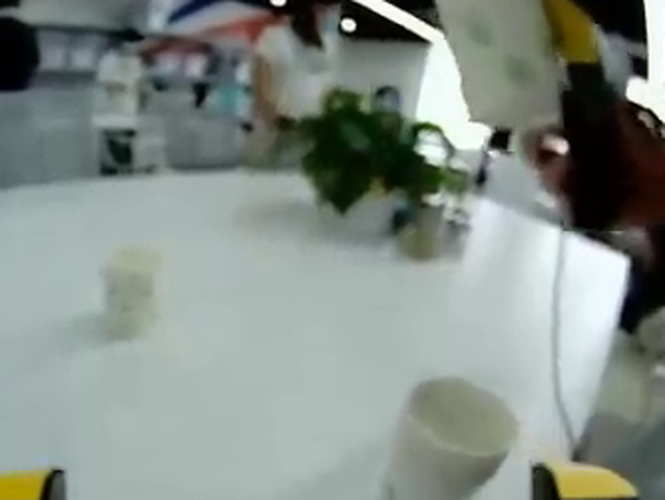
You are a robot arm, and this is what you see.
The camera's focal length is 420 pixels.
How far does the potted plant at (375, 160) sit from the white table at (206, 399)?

580 millimetres

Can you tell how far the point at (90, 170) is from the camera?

1046 millimetres

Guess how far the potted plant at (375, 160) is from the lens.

801 millimetres

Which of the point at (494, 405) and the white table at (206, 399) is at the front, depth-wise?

The point at (494, 405)

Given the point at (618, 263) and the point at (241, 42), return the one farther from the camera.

The point at (241, 42)

